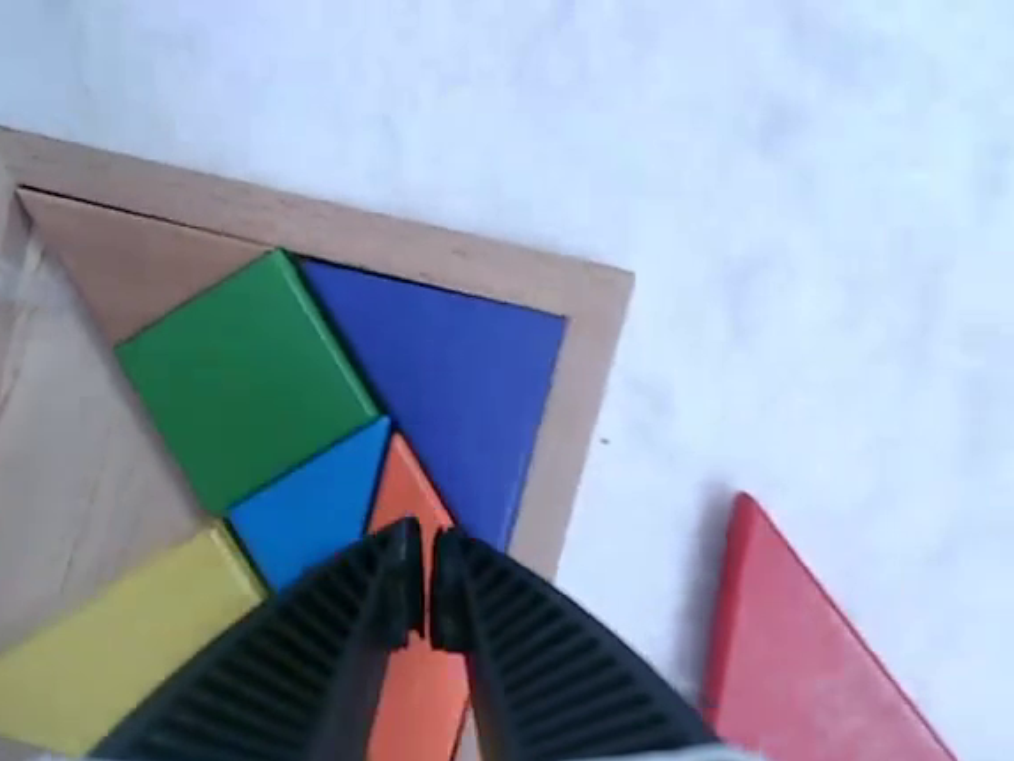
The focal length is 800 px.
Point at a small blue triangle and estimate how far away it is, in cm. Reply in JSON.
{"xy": [315, 505], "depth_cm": 14.2}
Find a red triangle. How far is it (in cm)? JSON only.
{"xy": [820, 692], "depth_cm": 14.1}
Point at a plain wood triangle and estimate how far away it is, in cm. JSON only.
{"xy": [131, 266], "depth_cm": 14.1}
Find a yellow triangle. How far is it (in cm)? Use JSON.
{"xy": [114, 657], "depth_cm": 14.7}
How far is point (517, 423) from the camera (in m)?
0.14
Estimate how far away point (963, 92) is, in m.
0.14
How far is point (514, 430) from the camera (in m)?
0.14
